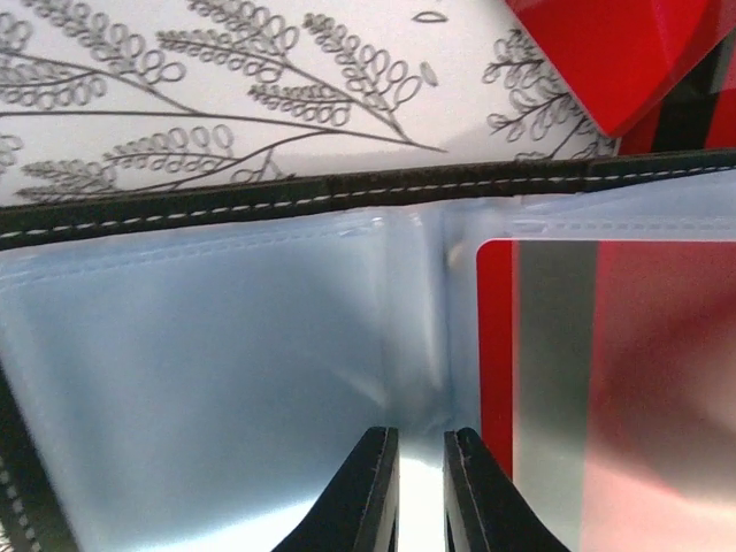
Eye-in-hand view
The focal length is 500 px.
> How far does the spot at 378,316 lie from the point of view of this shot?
Approx. 8.4 cm.
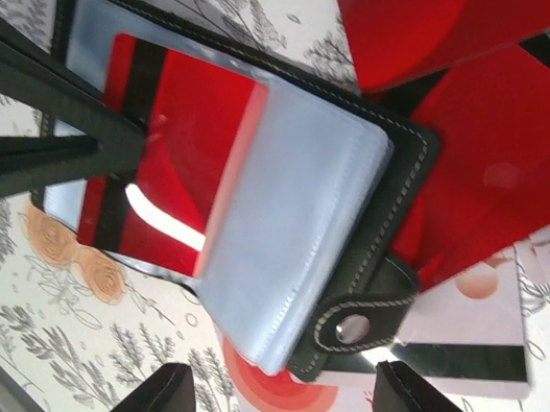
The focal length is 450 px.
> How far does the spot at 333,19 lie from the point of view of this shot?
Approx. 14.9 cm.
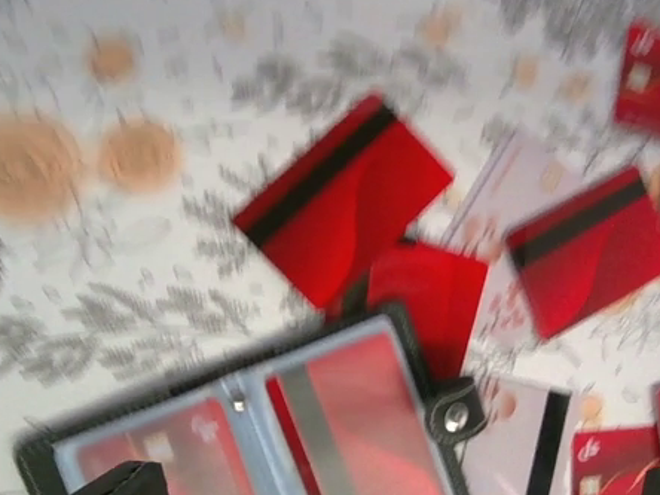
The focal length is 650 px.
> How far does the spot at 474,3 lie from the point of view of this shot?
Approx. 29.3 cm.
